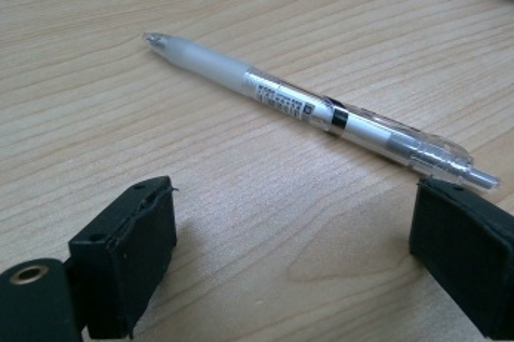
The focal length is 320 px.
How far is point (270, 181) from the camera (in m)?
0.116
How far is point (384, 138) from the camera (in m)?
0.115
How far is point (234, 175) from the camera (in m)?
0.118
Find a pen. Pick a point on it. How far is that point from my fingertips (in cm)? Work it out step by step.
Where the fingertips would meet: at (289, 199), depth ≈ 11.4 cm
Pen: at (436, 157), depth ≈ 11.0 cm
Ahead = object depth − fingertip depth = 11.0 − 11.4 = -0.4 cm
Right of the fingertips ≈ 5.0 cm
Down from the fingertips ≈ -1.4 cm
Total distance = √(ahead² + right² + down²) = √((-0.4)² + 5.0² + (-1.4)²) = 5.2 cm
